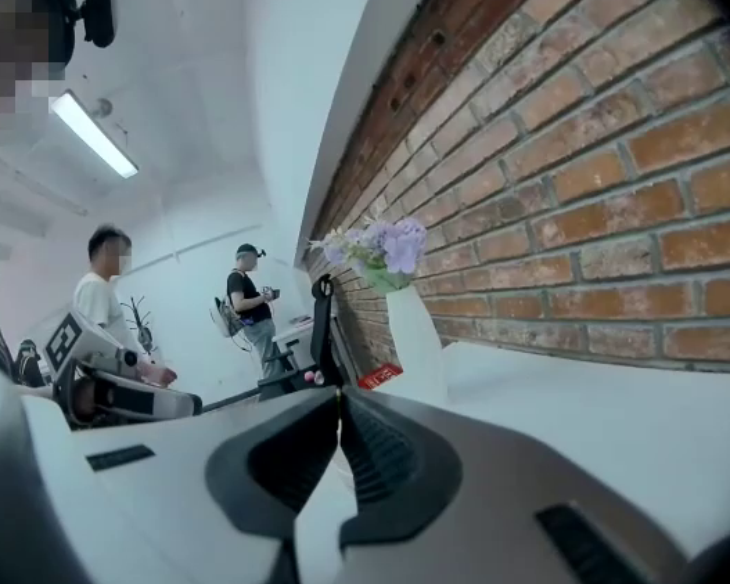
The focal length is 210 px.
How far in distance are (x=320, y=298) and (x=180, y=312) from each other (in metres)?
2.073

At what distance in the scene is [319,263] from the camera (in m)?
1.811

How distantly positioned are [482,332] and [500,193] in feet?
1.020

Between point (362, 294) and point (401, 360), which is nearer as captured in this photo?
point (401, 360)

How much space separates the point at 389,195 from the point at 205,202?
9.408 ft

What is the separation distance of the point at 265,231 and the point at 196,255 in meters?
0.972

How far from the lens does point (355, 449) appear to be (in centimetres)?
8.4

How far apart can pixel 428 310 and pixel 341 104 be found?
2.081 feet

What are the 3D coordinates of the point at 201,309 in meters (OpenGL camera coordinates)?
(-2.020, -0.230, -2.140)

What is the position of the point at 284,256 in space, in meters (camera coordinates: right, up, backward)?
(-1.053, 0.468, -2.596)

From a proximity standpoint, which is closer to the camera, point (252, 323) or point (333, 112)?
point (333, 112)

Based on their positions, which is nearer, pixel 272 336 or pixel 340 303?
pixel 340 303

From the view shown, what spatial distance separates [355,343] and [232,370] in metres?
1.804

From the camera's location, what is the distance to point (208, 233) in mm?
2220

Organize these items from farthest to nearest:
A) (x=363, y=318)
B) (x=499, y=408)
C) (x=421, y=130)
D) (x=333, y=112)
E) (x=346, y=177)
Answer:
(x=363, y=318) → (x=346, y=177) → (x=333, y=112) → (x=421, y=130) → (x=499, y=408)

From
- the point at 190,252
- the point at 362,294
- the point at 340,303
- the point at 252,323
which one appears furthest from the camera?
the point at 190,252

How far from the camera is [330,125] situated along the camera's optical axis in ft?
1.613

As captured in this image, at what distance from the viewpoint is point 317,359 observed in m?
1.335

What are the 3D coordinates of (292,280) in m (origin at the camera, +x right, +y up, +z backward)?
(-0.943, 0.154, -2.631)

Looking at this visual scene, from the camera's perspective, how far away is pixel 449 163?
0.386 metres

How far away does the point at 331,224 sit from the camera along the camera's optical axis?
1165 millimetres

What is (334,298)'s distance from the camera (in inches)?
67.11

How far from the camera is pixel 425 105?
14.07 inches
